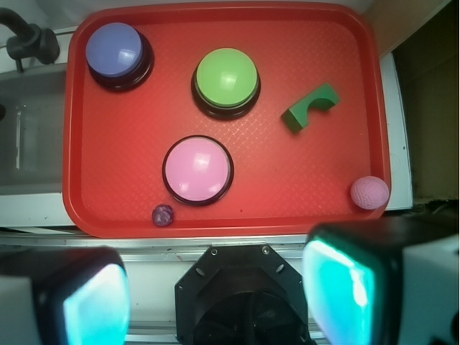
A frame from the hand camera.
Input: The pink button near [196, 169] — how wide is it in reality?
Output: 80 mm
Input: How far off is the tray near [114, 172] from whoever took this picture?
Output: 301 mm
